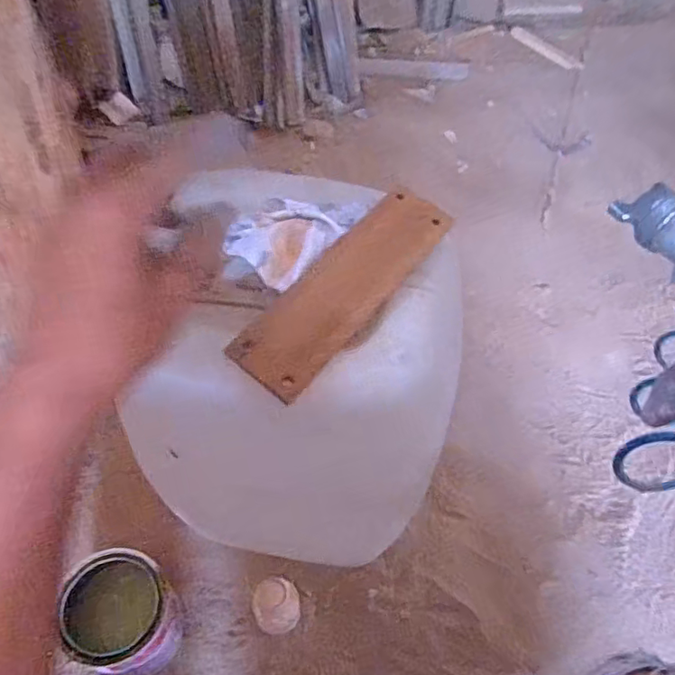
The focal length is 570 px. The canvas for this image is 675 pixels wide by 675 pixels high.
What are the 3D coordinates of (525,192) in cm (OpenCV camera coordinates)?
(33.9, -25.7, 104.5)

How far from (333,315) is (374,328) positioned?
3.1 cm

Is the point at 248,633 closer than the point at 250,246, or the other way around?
the point at 250,246

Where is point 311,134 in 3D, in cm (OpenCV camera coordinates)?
(-4.7, -36.7, 106.7)

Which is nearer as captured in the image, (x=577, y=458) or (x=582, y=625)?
(x=582, y=625)

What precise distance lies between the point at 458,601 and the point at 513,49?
1.08 meters

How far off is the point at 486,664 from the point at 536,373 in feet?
1.35

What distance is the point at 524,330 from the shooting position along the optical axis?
879mm

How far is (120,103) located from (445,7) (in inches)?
26.28

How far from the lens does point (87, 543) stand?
690mm

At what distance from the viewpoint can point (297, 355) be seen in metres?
0.38

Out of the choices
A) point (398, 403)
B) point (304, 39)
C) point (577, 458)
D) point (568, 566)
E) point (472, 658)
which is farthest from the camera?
point (304, 39)

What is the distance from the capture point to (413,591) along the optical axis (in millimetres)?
662

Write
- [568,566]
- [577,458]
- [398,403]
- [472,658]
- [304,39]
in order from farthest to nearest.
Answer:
[304,39] > [577,458] > [568,566] > [472,658] > [398,403]

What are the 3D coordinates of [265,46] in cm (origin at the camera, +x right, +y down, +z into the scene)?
(-12.4, -49.9, 102.1)

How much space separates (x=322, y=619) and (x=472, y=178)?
31.37 inches

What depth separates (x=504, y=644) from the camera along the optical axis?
63.3 centimetres

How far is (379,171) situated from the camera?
3.487 feet

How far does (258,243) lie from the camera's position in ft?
1.33

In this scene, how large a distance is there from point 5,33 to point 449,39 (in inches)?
35.39

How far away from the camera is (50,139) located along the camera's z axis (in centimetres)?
67.5

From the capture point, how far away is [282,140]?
1051 millimetres
